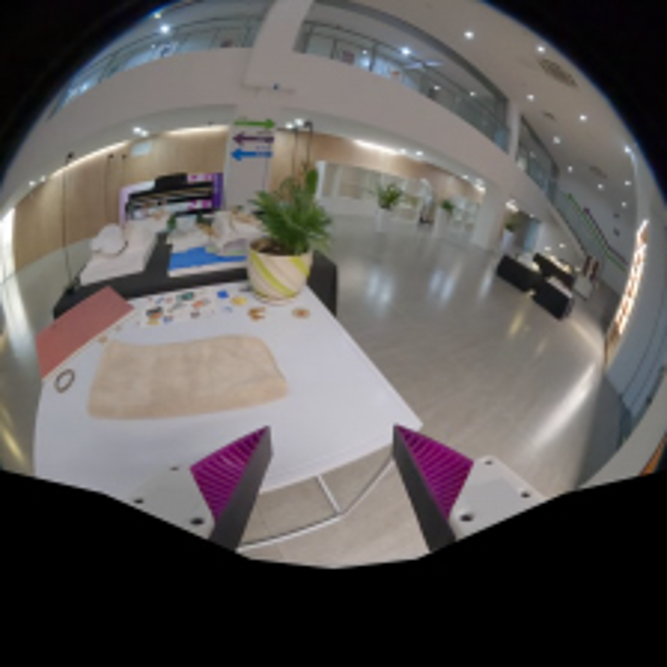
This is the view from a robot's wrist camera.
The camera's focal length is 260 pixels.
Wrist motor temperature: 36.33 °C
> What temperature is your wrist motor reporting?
My wrist motor is reporting 36.33 °C.
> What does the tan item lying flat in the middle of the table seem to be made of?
Soft fabric
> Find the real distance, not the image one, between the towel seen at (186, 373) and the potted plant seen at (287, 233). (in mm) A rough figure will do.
About 386 millimetres.
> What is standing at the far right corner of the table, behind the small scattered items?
It is a leafy green plant in a striped pot.
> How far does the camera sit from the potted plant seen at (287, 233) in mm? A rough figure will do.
About 583 millimetres.
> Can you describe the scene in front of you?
I'm looking at a table in a large, bright indoor hall with a shiny floor and an upper level behind glass railings. Several things are laid out on the table, and more furniture and greenery stand further back. My two gripper fingers show at the bottom of the view.
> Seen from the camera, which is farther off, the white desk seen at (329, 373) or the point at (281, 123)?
The point at (281, 123).
